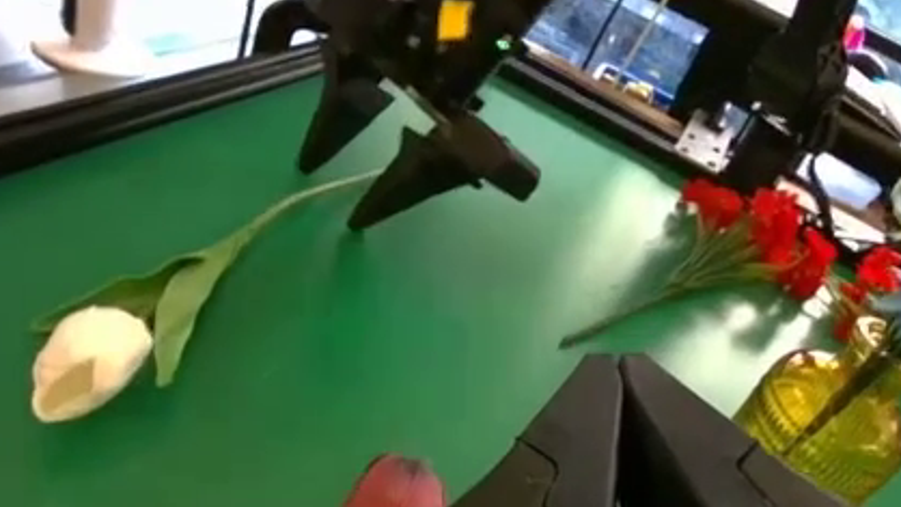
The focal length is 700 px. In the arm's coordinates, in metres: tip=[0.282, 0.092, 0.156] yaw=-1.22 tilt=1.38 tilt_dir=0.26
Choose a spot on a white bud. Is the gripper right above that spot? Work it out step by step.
White bud: pixel (98, 346)
Going straight down, the gripper lands: below the image
Error right in the image ≈ -0.122 m
Error up in the image ≈ 0.105 m
Image right, in the arm's axes = (cos(yaw), sin(yaw)) = (cos(-1.22), sin(-1.22)) = (0.344, -0.939)
Image up, in the arm's axes = (-sin(yaw), cos(yaw)) = (0.939, 0.344)
Move = error right × image right + error up × image up = -0.122 × (0.344, -0.939) + 0.105 × (0.939, 0.344) = (0.057, 0.151) m
New position = tip + move = (0.282, 0.092) + (0.057, 0.151) = (0.339, 0.243) m
Length of the move = √(0.057² + 0.151²) = 0.161 m
Lined up (within 0.02 m)? 0.161 ≥ 0.02, so no
